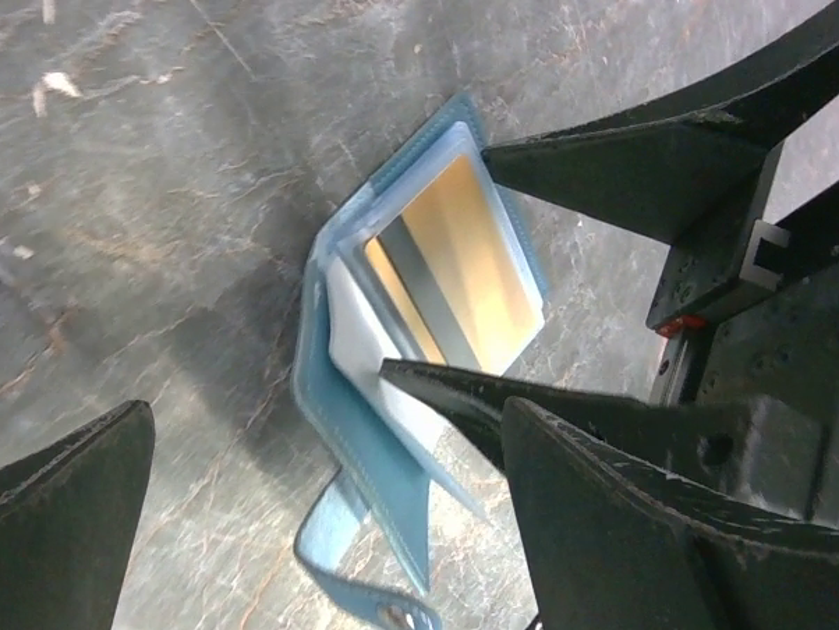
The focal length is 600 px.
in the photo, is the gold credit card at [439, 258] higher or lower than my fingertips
higher
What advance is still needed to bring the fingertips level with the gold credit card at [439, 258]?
about 84 mm
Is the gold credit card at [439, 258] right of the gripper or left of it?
right
